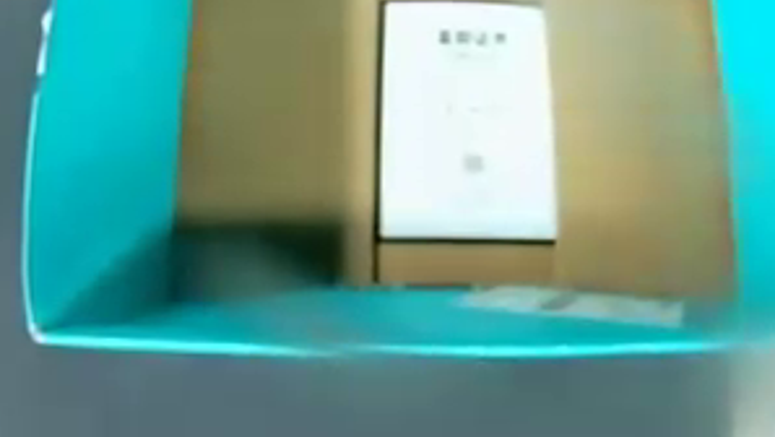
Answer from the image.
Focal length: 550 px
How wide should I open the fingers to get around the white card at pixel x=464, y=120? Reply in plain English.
About 0.112m.
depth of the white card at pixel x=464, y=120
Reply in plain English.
I'd say 0.347m.
